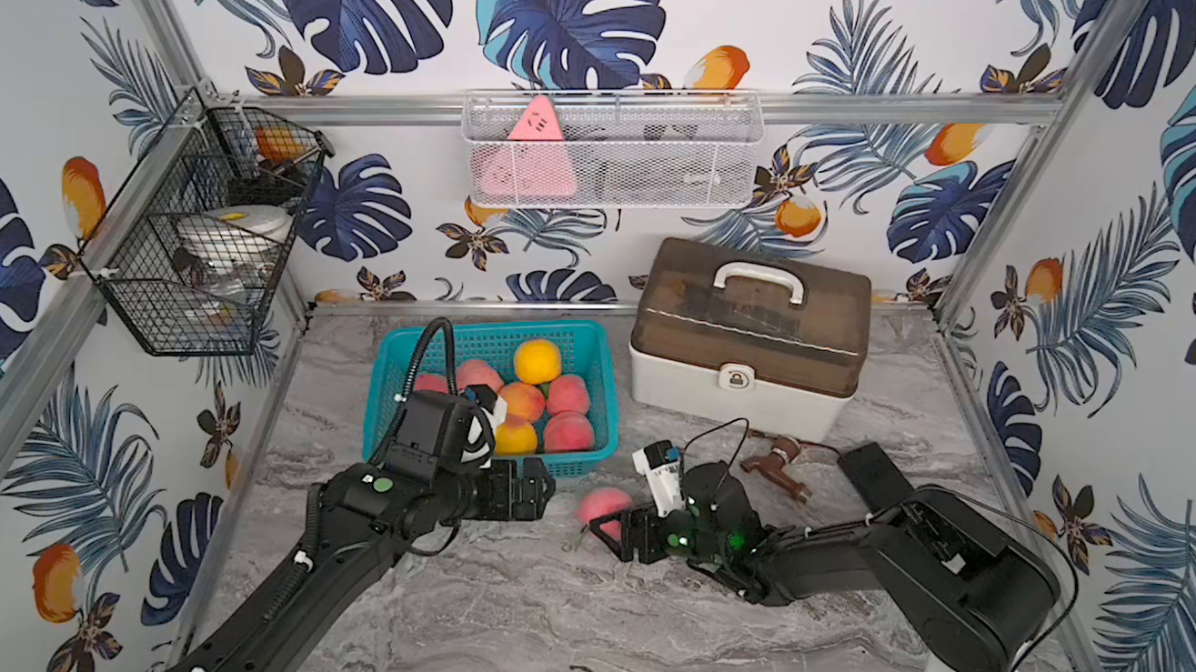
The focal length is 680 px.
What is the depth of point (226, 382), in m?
1.044
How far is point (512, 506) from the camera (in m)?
0.712
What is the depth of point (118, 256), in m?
0.737
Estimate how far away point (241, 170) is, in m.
1.006
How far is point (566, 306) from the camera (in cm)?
129.6
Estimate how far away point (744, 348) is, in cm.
93.7
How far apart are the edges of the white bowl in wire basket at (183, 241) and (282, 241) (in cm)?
11.6
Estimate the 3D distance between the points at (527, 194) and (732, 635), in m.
0.641
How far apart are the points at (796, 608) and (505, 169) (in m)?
0.695
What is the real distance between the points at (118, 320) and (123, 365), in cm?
5.0
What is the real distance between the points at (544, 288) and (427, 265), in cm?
21.5
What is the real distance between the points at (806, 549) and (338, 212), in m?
0.898
